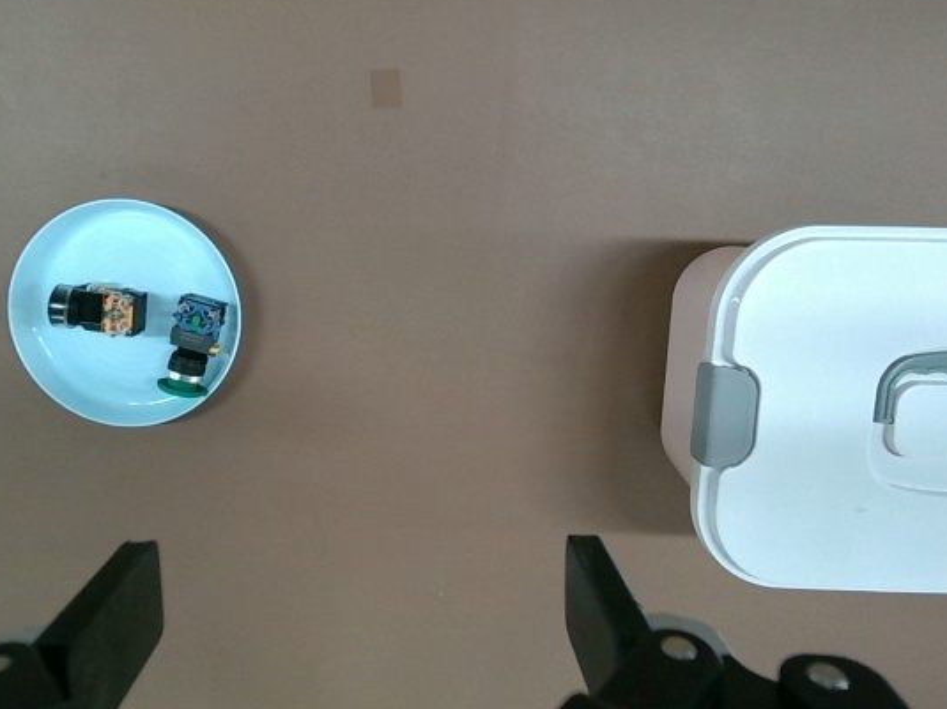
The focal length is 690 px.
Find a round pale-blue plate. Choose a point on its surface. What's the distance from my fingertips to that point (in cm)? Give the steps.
Where the fingertips would meet: at (367, 551), depth ≈ 16.4 cm
Round pale-blue plate: at (135, 244), depth ≈ 55.4 cm
Forward = object depth - fingertip depth = 55.4 - 16.4 = 39.0 cm
Right of the fingertips ≈ -21.3 cm
Down from the fingertips ≈ -10.1 cm
Total distance = sqrt(forward^2 + right^2 + down^2) = sqrt(39.0^2 + (-21.3)^2 + (-10.1)^2) = 45.6 cm
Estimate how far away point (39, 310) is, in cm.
55.8
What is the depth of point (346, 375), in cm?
57.2
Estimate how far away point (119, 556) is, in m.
0.142
